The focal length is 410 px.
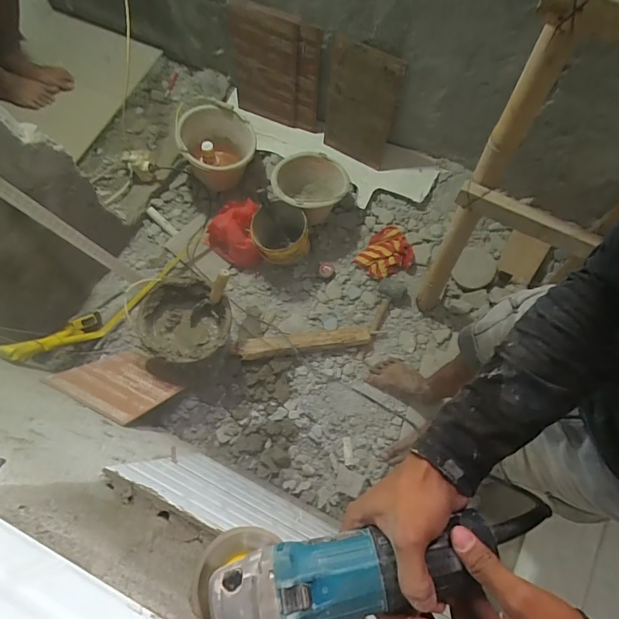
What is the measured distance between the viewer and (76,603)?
0.908 feet

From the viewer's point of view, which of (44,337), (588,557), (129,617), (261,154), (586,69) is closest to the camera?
(129,617)

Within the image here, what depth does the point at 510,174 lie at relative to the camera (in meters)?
1.335

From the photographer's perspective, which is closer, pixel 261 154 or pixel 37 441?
pixel 37 441

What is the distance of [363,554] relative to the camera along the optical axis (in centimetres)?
33.9

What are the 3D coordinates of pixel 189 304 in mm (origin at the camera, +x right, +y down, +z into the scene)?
(-363, -15, 1244)

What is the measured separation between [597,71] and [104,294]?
1511 mm

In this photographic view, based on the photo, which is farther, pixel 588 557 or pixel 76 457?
pixel 588 557

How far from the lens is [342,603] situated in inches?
12.75

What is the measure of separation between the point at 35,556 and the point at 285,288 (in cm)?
117.1

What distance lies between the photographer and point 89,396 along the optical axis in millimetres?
1020

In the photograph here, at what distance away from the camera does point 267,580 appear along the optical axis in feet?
1.080

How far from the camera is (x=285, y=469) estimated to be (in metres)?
1.233

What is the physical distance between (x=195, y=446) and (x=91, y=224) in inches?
28.84

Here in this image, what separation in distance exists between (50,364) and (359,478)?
100.9cm

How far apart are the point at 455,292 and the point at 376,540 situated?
3.856ft

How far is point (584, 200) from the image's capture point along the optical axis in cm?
134.0

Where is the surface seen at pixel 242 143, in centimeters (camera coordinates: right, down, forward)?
(-23.8, -58.8, 146.4)

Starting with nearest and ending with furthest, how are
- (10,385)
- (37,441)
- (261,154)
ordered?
(37,441) → (10,385) → (261,154)

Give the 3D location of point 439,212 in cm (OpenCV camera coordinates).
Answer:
(45.2, -33.7, 143.6)

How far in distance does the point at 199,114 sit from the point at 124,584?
1.356m

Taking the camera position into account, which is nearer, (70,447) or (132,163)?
(70,447)

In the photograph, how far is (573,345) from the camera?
0.359 m
